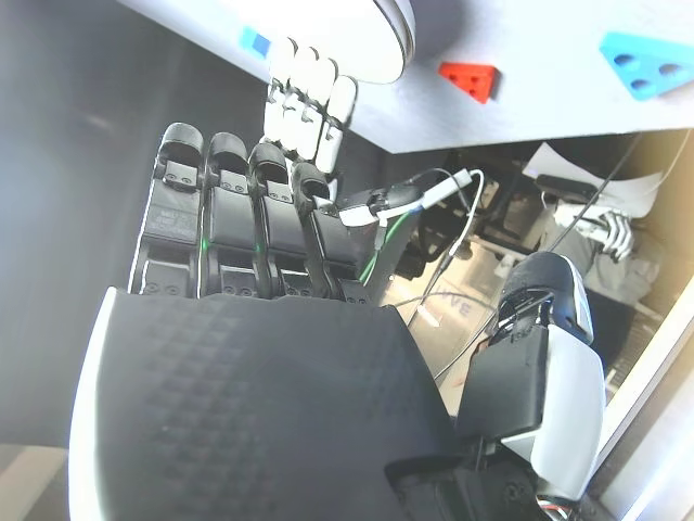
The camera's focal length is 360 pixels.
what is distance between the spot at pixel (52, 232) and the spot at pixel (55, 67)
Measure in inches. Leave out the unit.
12.6
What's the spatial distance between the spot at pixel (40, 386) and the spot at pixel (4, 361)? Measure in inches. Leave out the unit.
3.9
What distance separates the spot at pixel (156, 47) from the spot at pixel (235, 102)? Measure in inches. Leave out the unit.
7.0
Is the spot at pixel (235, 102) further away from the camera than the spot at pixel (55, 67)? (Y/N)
Y
